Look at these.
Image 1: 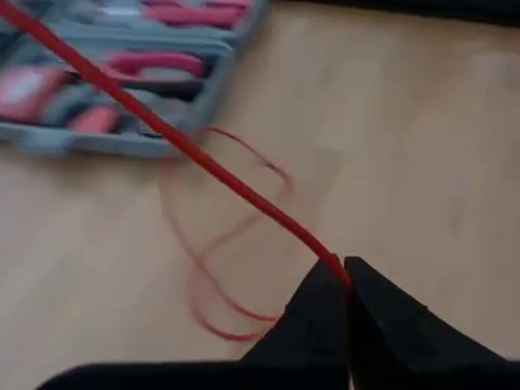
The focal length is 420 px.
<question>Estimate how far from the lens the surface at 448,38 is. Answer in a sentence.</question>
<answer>Relative to the camera, the surface at 448,38 sits at a depth of 36.5 cm.</answer>
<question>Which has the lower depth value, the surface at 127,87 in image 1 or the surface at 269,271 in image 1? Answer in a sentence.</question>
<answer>Of the surface at 127,87 in image 1 and the surface at 269,271 in image 1, the camera is closer to the surface at 269,271 in image 1.</answer>
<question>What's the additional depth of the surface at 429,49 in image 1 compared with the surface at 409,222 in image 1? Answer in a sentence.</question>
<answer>Depth-wise, the surface at 429,49 in image 1 exceeds the surface at 409,222 in image 1 by 10.4 cm.</answer>
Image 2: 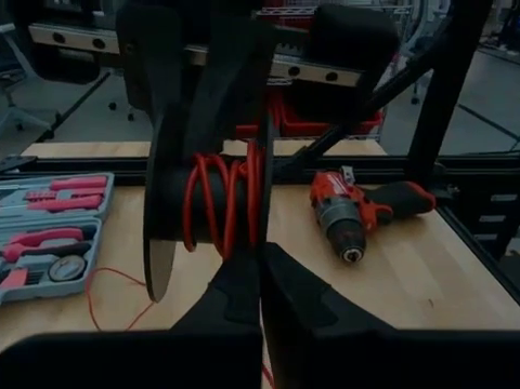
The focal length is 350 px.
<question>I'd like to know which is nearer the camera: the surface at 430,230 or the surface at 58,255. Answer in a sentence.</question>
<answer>The surface at 430,230 and the surface at 58,255 differ in depth, and the closer of them is the surface at 58,255.</answer>
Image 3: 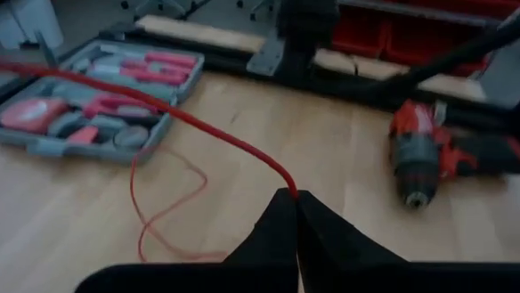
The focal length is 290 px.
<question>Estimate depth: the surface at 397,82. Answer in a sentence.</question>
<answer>In this image, the depth of the surface at 397,82 is roughly 45.3 cm.</answer>
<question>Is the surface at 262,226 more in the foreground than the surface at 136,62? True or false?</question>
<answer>True</answer>
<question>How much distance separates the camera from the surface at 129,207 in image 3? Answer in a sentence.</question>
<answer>Seen from the camera, the surface at 129,207 in image 3 lies at a depth of 30.5 cm.</answer>
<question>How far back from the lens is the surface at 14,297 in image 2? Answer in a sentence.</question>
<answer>The z-distance from the camera to the surface at 14,297 in image 2 is 35.7 cm.</answer>
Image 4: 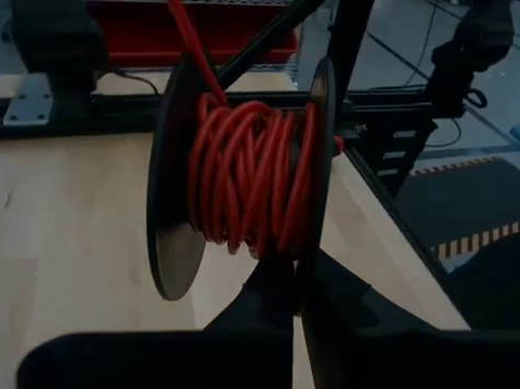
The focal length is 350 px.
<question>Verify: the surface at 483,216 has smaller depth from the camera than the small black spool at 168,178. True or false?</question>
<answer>False</answer>
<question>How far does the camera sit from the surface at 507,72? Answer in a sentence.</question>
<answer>The z-distance from the camera to the surface at 507,72 is 323.0 cm.</answer>
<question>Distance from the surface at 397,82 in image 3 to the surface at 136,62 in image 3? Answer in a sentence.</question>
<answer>The straight-line distance between the surface at 136,62 in image 3 and the surface at 397,82 in image 3 is 42.8 cm.</answer>
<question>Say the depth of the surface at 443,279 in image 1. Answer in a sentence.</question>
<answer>Judging by eye, the surface at 443,279 in image 1 is 22.7 cm from the camera.</answer>
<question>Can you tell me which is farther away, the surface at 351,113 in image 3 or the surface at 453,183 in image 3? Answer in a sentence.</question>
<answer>Checking the surface at 351,113 in image 3 against the surface at 453,183 in image 3, the farther from the camera turns out to be the surface at 351,113 in image 3.</answer>
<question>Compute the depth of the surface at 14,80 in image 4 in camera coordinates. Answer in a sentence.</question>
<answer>Along the camera's viewing axis, the surface at 14,80 in image 4 is 54.0 cm out.</answer>
